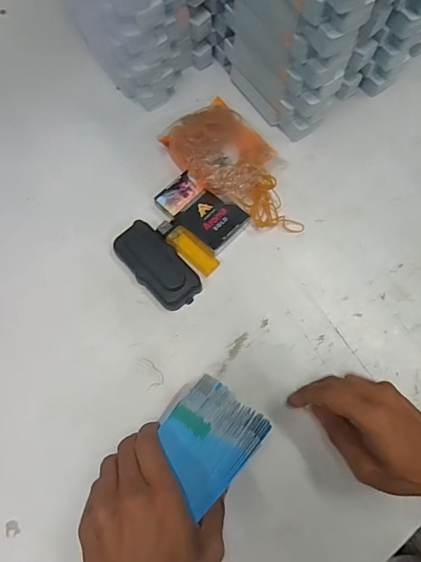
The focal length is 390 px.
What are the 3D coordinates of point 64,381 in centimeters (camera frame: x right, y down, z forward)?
(-15.2, 10.4, 40.2)

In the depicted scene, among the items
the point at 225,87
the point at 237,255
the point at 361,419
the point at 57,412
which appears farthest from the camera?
the point at 225,87

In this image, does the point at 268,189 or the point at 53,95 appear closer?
the point at 268,189

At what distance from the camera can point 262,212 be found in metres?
0.457

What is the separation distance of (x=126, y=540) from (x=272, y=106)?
0.463 meters

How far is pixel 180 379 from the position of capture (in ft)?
1.316

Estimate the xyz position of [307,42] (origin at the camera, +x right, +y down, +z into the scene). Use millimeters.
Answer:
(93, -229, 373)

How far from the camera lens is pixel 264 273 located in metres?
0.437

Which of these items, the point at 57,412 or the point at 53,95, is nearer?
the point at 57,412

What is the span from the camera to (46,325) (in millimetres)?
419

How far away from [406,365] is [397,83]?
0.369 meters

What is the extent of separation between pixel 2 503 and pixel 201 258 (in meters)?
0.307

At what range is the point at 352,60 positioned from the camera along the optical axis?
462mm

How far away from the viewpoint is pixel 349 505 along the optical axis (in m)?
0.362

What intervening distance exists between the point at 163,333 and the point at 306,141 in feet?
0.972

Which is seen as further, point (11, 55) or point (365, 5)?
point (11, 55)

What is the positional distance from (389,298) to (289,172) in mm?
187

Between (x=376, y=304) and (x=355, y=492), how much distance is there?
0.188 m

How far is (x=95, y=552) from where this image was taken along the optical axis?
0.273 meters

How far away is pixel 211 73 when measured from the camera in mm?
523

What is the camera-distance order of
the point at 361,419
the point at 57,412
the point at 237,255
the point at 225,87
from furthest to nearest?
1. the point at 225,87
2. the point at 237,255
3. the point at 57,412
4. the point at 361,419

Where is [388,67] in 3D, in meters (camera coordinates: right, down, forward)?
(0.219, -0.261, 0.474)

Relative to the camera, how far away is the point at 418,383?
398 mm
